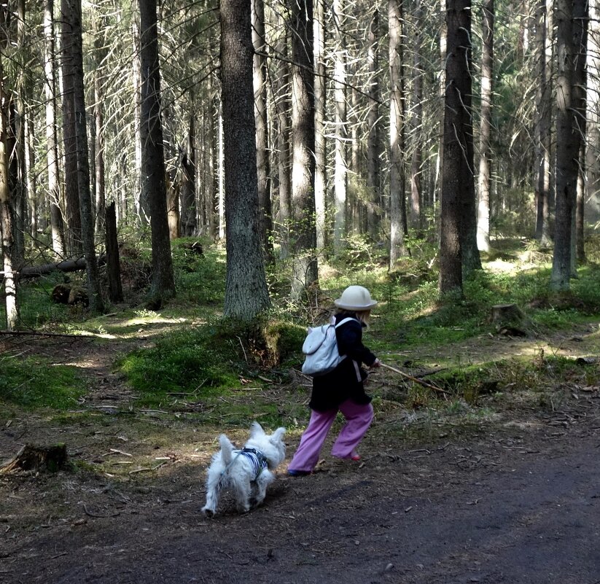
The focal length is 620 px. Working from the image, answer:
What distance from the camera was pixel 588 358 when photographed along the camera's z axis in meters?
9.35

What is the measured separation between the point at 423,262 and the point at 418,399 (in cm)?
1285

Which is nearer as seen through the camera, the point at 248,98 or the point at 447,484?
the point at 447,484

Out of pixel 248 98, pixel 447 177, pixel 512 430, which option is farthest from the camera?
pixel 447 177

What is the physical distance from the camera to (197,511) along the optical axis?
199 inches

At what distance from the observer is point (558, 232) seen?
50.9ft

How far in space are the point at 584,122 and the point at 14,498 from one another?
1657cm

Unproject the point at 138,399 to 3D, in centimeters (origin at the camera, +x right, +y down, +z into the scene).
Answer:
(-218, 144, 836)

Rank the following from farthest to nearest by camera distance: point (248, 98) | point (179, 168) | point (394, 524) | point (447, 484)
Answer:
point (179, 168) → point (248, 98) → point (447, 484) → point (394, 524)

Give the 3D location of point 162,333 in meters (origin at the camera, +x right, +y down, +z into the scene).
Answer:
(-2.82, 0.85, 12.71)

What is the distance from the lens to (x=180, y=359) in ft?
30.5

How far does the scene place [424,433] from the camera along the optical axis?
686 centimetres

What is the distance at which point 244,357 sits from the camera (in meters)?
9.80

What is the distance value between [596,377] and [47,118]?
1974 cm

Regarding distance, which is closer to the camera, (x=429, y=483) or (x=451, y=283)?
(x=429, y=483)

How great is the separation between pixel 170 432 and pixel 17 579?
3261 millimetres

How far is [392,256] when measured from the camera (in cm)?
2183

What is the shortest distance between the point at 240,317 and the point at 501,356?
4.37 meters

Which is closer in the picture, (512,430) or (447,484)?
(447,484)

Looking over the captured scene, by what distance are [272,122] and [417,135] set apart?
7005 mm

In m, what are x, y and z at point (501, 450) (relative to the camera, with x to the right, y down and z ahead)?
(2.08, 1.64, 6.42)

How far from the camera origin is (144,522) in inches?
190

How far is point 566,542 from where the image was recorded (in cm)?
416
